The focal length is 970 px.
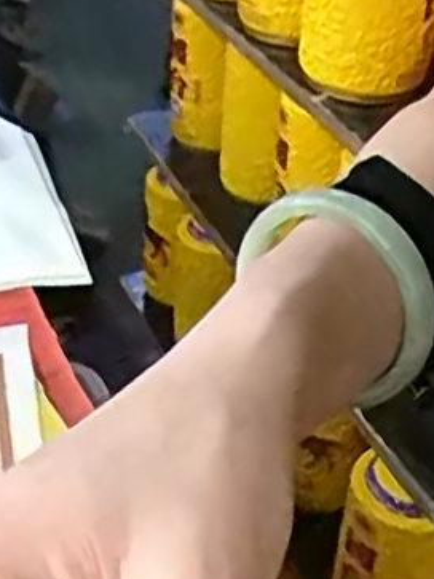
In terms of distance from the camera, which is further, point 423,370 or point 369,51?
point 369,51

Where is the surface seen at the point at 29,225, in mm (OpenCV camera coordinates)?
(-96, -33, 511)

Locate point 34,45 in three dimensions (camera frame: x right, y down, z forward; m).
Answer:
(-0.431, -0.580, 2.332)

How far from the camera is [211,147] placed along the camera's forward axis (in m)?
0.953

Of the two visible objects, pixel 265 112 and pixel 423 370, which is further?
pixel 265 112

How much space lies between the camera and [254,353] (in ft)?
0.779

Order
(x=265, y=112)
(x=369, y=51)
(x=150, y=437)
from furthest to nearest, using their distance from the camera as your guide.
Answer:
(x=265, y=112), (x=369, y=51), (x=150, y=437)

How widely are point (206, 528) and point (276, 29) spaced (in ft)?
1.942

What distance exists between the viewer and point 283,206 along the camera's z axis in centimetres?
32.7

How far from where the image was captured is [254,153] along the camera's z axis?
0.943 m

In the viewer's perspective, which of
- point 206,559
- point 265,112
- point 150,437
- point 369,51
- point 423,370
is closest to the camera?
point 206,559

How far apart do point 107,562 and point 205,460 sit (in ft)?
0.094

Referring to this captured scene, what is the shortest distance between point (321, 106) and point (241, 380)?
464 millimetres

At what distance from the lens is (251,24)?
2.452 ft

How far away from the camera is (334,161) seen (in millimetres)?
776

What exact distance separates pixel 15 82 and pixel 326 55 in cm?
161.5

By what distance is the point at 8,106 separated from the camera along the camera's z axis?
2132 millimetres

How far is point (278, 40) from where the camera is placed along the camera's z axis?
74.6 centimetres

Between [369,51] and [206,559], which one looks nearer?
[206,559]

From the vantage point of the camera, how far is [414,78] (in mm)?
650

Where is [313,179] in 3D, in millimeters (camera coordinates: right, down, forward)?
(78, -89, 779)

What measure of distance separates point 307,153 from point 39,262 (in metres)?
0.343

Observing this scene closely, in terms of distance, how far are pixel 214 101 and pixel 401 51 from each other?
0.360 meters
